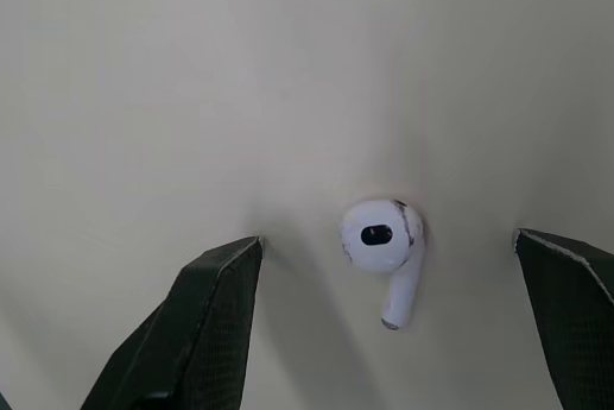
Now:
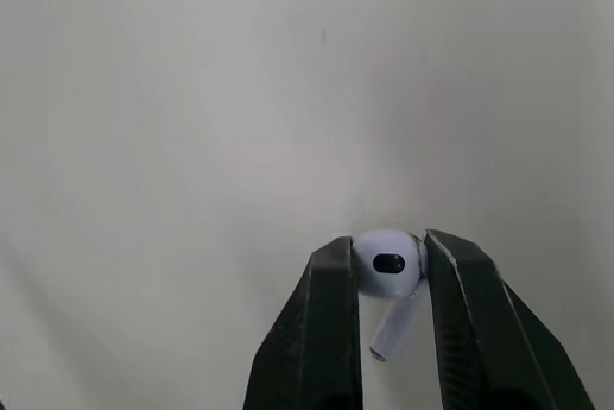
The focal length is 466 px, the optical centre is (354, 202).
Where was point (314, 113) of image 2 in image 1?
out of view
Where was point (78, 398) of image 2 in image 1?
[36, 319]
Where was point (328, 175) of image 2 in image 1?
[319, 27]
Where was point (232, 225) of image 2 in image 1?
[196, 100]
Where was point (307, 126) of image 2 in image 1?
out of view
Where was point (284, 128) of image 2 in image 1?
out of view
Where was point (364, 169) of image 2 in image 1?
[366, 17]
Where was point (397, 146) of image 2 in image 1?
out of view
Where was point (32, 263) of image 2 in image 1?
out of view
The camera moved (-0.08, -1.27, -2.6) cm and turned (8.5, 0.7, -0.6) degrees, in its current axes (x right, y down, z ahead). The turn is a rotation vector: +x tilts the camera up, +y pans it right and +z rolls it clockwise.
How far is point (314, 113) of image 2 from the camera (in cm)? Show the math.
In image 1: out of view, so can't triangulate
Depth by eye ≈ 11.3 cm
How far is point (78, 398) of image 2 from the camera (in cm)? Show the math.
In image 1: (36, 319)
Lens distortion: small
With the camera's turn undone = (36, 319) rotated by (-8.5, -0.7, 0.6) degrees = (10, 394)
Disparity in x = 10 - 78 = -68 px
Pixels from centre = 10 - 354 = -344 px
Depth = (focal length * move right - pixels from centre * move ahead) / disparity = (466 * (-0.08) - (-344) * (-2.6)) / (-68) = (-37.28 - 894.4) / (-68) = -931.68 / (-68) = 13.7 cm
